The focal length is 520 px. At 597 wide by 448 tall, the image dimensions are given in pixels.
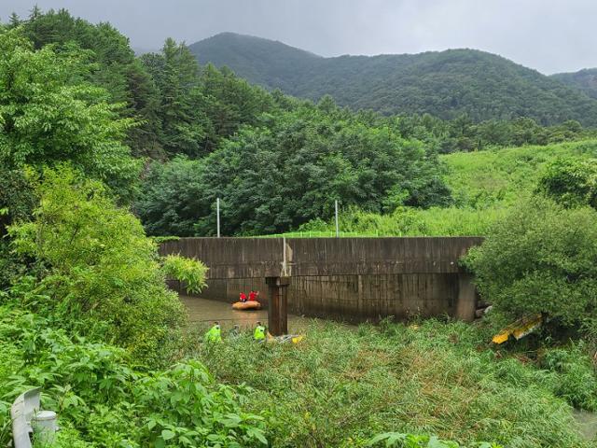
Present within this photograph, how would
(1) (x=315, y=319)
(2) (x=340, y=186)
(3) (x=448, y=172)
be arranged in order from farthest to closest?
(3) (x=448, y=172)
(2) (x=340, y=186)
(1) (x=315, y=319)

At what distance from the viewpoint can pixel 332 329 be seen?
62.7ft

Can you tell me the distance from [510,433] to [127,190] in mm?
15284

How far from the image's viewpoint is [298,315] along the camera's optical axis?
24.6 meters

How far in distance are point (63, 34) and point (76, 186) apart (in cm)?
4313

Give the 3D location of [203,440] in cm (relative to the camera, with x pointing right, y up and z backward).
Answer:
(-80, -182, -438)

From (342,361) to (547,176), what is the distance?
16402 mm

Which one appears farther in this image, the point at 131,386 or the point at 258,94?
the point at 258,94

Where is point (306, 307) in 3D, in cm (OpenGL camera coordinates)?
(37, -394, -2448)

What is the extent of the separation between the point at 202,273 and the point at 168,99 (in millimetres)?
41948

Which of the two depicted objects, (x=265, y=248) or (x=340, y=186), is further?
(x=340, y=186)

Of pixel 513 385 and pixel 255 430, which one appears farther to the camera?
pixel 513 385

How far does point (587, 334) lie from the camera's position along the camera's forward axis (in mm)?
14648

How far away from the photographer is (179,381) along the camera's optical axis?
15.2ft

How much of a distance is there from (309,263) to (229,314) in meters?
8.77

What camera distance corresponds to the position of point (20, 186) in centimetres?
1073

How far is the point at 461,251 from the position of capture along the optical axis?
20.1m

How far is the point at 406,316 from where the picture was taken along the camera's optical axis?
2150 cm

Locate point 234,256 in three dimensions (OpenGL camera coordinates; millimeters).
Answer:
(-2129, -1073, -17281)

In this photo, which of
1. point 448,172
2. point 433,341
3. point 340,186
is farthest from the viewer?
point 448,172

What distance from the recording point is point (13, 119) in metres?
14.5

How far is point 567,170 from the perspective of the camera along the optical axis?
2309 centimetres

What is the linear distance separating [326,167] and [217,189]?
827cm
